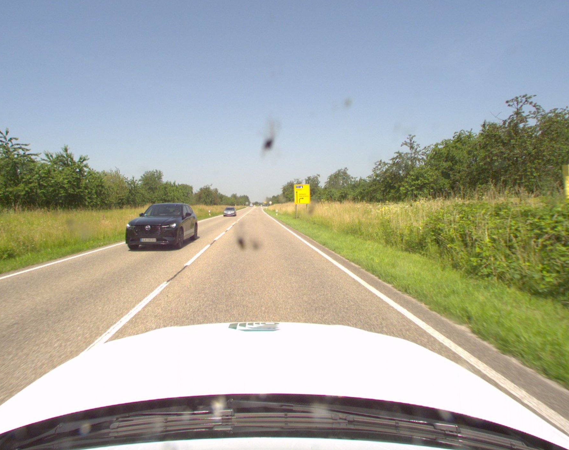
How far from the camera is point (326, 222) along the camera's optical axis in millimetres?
20806

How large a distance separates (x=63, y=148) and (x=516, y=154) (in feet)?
127

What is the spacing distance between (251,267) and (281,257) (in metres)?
1.84

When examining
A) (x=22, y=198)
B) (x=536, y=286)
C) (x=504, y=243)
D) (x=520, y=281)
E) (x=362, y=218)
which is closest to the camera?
(x=536, y=286)

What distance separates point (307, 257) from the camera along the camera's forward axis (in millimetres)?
9477

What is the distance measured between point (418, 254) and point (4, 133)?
3073 centimetres

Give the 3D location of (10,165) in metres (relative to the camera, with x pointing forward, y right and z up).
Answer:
(22.48, -22.20, 4.68)

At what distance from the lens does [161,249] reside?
10864mm

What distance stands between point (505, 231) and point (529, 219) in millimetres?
1210

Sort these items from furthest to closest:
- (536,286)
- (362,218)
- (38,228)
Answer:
(362,218) > (38,228) > (536,286)

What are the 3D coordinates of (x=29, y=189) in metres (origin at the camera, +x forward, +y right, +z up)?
(23.89, -21.70, 2.95)

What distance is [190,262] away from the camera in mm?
8425

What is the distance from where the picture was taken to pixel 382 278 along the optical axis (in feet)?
22.0

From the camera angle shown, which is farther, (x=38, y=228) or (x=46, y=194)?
(x=46, y=194)

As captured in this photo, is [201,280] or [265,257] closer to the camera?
[201,280]

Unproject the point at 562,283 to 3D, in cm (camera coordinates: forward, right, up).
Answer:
(539, 421, -87)

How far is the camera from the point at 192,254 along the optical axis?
969 cm

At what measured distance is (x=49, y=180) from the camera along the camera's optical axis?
23539mm

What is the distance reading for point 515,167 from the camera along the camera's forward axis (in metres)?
22.9

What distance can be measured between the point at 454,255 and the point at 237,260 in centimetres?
543

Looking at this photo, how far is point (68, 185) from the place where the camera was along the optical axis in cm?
2897

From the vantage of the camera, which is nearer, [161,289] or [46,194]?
[161,289]

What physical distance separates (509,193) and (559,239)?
3.37 metres
